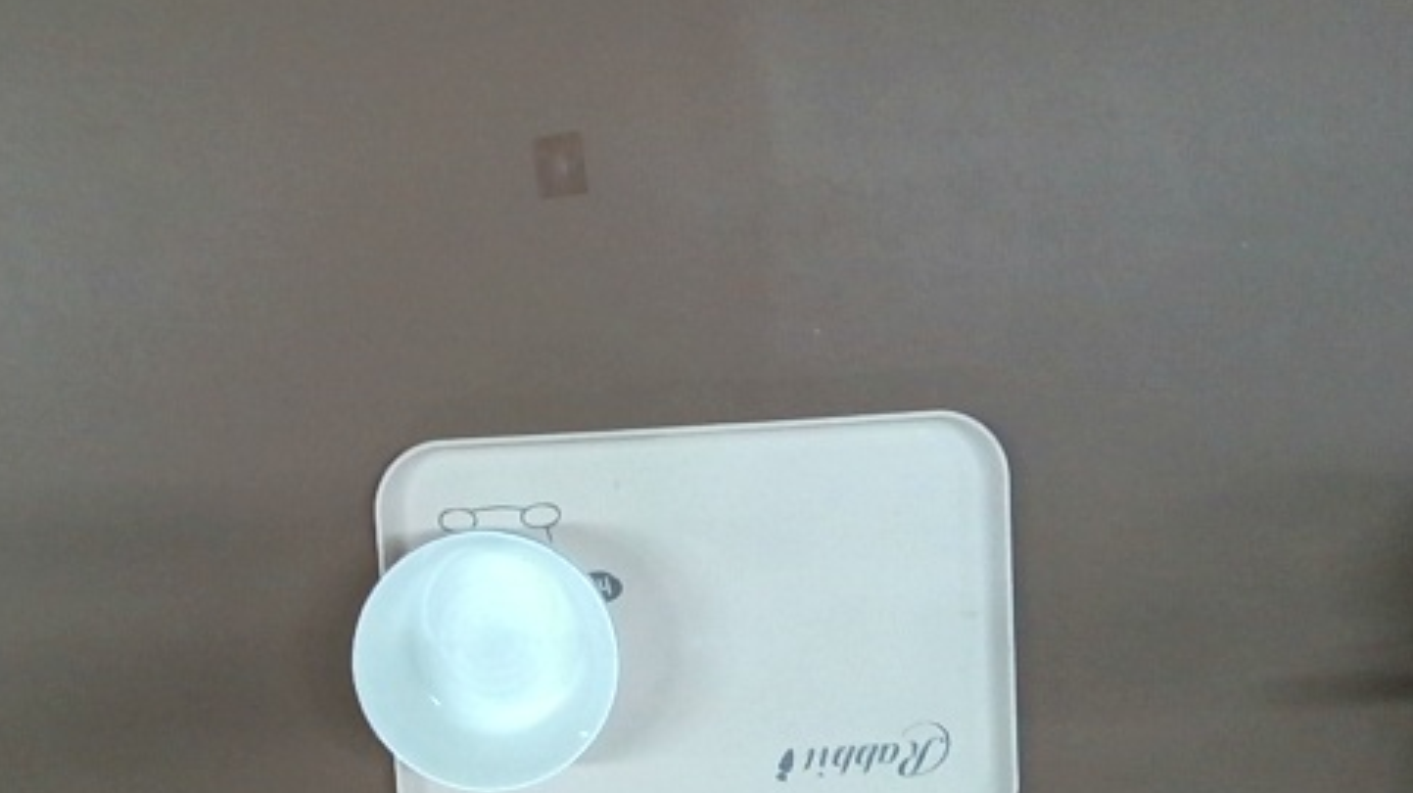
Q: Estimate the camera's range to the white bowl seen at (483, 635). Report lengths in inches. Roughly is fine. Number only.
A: 22
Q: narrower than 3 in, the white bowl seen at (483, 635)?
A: No.
